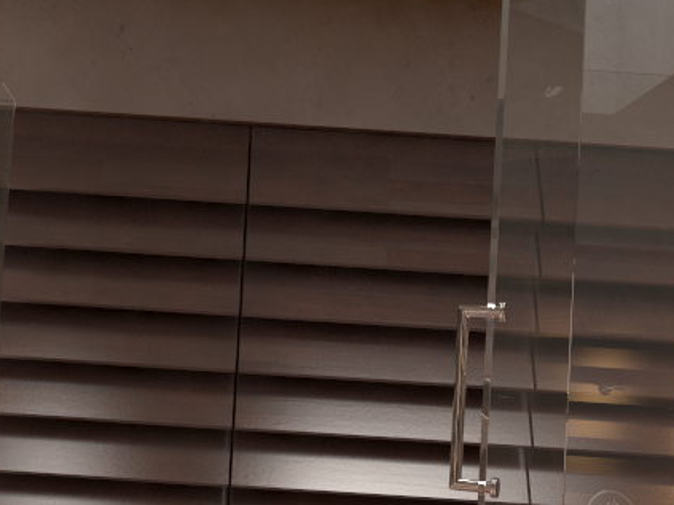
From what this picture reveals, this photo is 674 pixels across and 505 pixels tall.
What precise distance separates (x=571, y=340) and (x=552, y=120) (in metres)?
0.63

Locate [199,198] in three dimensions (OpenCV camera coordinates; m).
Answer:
(-0.46, -0.18, 4.72)

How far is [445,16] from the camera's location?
16.2 feet

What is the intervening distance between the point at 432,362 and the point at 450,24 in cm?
117

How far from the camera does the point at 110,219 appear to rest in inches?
187

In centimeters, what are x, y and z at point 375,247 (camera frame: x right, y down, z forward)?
(13, -2, 480)

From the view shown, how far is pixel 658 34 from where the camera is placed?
3873 millimetres

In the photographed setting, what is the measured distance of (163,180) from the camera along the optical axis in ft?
15.6

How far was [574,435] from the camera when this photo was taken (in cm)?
374

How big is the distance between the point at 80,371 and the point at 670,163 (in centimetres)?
205

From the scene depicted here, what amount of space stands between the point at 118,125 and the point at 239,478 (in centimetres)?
129

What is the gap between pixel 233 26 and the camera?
487cm

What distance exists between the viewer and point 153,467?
4640 mm

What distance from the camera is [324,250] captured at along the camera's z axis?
477cm

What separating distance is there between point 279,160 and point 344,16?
546 mm

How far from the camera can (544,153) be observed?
339cm

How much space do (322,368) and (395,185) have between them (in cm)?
67

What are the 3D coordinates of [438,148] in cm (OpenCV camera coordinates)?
(35, -36, 496)
